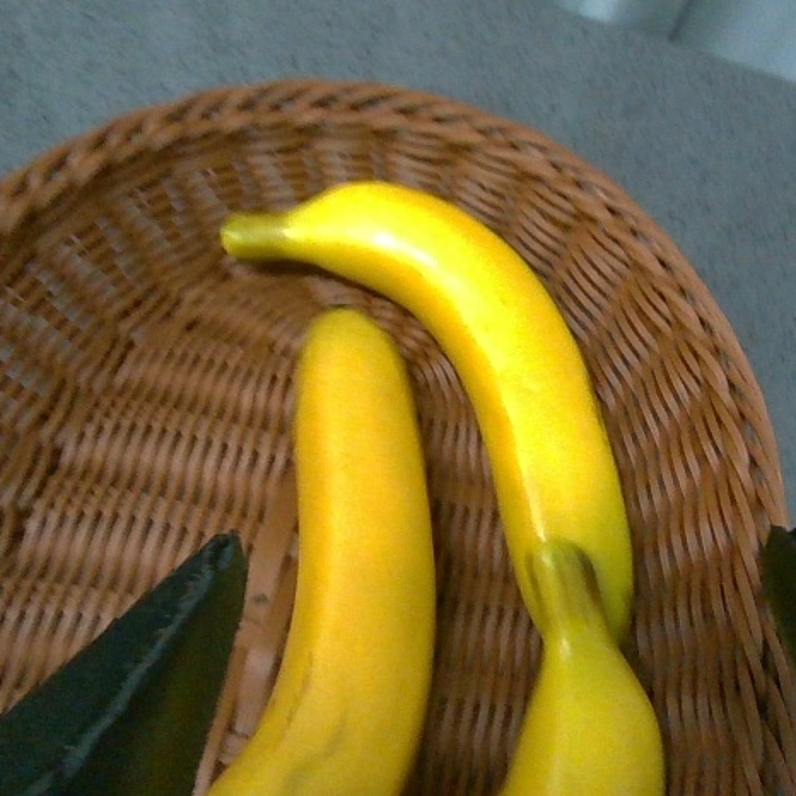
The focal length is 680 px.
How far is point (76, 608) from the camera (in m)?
0.201
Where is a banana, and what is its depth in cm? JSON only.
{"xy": [395, 239], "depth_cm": 23.9}
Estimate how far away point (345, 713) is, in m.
0.151
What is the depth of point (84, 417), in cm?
22.8
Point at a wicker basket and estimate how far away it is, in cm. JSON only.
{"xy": [87, 376], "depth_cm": 23.0}
